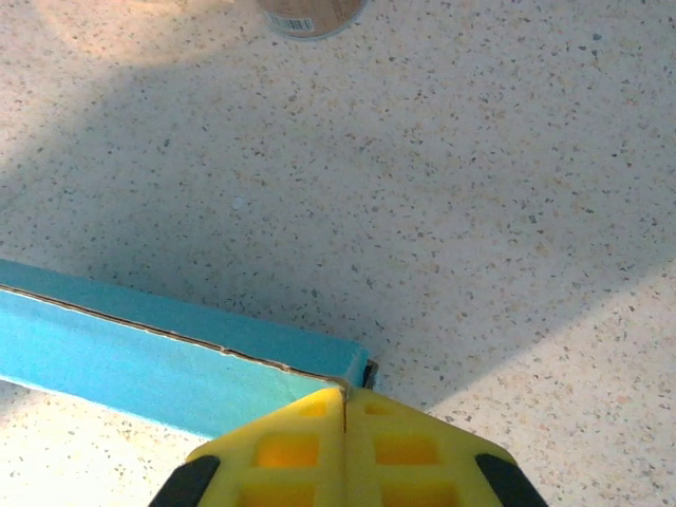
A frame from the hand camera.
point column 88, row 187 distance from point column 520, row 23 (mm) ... 283
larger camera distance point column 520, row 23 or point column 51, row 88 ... point column 51, row 88
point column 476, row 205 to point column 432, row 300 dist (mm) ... 57
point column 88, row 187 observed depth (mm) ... 269
